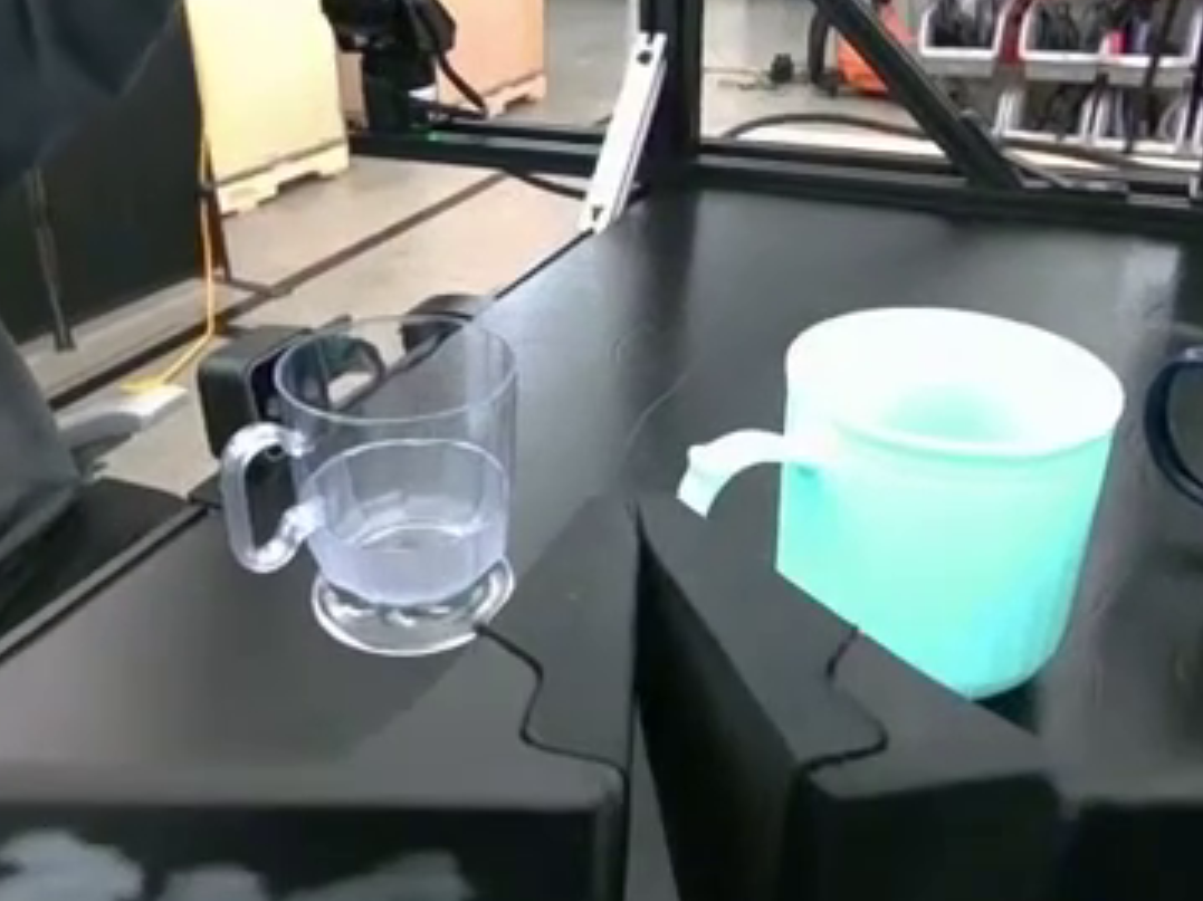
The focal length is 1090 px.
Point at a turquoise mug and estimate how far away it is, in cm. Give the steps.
Position in the image: (953, 410)
Edge pixels: (786, 361), (1081, 565)
Size in the image = √((1081 − 786)² + (565 − 361)²) = 359 px
Physical size ≈ 9.6 cm
Distance from the camera = focal length × physical size ÷ size in the image = 1090 × 9.6 ÷ 359 = 29.1 cm
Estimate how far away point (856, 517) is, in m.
0.293
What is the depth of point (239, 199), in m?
3.234
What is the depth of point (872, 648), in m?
0.071
